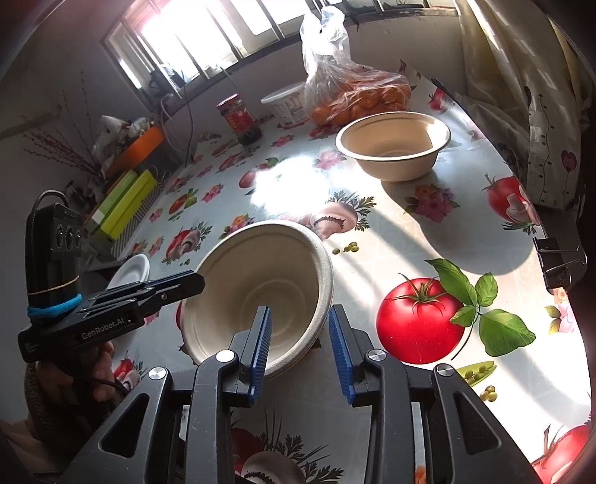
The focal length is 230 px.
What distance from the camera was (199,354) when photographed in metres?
0.146

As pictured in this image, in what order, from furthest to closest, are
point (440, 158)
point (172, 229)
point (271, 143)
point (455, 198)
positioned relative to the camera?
1. point (271, 143)
2. point (172, 229)
3. point (440, 158)
4. point (455, 198)

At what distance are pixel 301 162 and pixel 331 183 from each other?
0.097 metres

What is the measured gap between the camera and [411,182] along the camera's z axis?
0.749ft

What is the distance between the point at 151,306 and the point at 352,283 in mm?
162

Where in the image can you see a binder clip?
(559, 261)

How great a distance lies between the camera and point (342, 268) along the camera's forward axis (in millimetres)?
204

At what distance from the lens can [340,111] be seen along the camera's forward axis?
0.353 m

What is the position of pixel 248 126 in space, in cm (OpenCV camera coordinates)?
(-12.4, -32.1, 50.7)

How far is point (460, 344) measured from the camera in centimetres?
12.1

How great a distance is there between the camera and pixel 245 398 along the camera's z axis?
0.063 m

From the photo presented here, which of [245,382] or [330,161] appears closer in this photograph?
[245,382]

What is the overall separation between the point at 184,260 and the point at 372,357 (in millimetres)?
333

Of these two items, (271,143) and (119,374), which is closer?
(119,374)

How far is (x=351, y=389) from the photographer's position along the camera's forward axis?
68 millimetres

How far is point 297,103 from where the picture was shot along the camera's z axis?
1.449 ft

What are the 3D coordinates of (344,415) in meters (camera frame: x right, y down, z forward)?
(0.033, 0.113, 0.128)

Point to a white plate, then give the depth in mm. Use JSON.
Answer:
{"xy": [130, 272], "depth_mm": 388}

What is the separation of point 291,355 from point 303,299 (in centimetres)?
7.2
